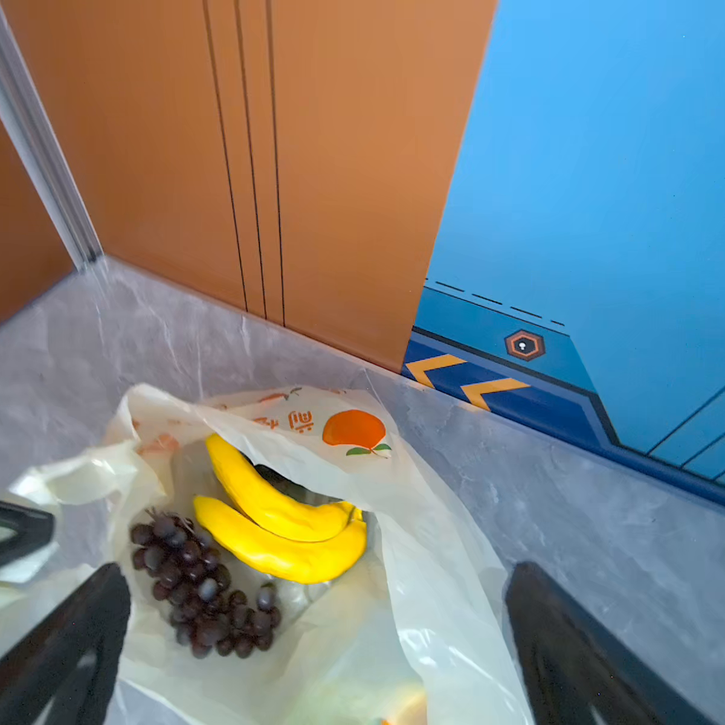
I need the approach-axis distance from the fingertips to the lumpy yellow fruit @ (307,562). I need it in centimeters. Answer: 20.4 cm
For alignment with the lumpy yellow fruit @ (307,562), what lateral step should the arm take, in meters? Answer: 0.012 m left
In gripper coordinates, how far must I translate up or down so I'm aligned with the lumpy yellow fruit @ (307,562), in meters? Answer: 0.260 m down
